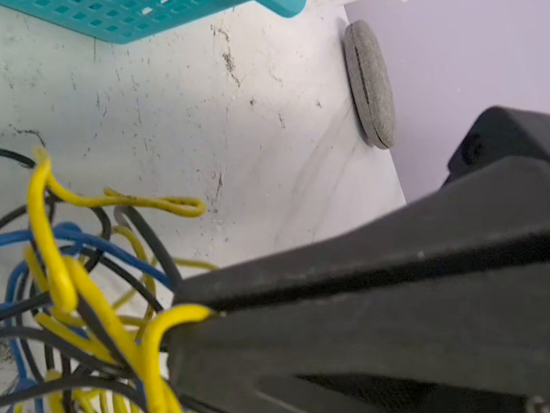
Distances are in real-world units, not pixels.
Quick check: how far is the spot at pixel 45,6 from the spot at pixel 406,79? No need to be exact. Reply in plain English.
About 60 centimetres, straight-line.
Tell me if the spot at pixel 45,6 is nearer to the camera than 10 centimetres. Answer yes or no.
no
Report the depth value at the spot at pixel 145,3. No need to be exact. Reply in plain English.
The camera is 22 centimetres from the spot at pixel 145,3.
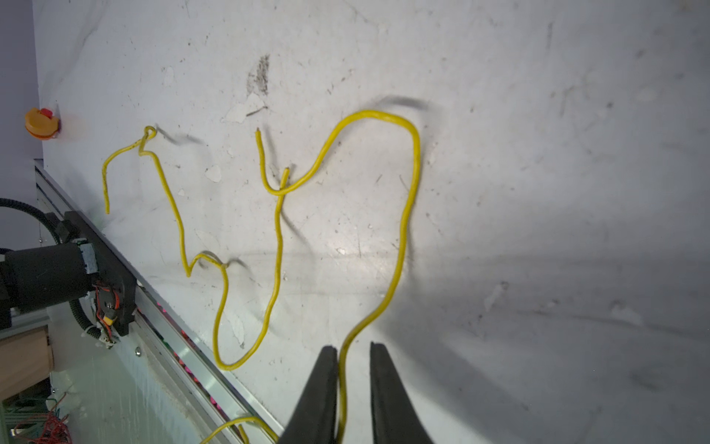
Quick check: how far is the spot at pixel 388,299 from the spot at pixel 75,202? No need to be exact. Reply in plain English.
About 45 centimetres, straight-line.
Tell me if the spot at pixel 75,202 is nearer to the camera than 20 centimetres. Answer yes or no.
no
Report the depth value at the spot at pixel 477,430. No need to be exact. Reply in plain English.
The camera is 10 centimetres from the spot at pixel 477,430.
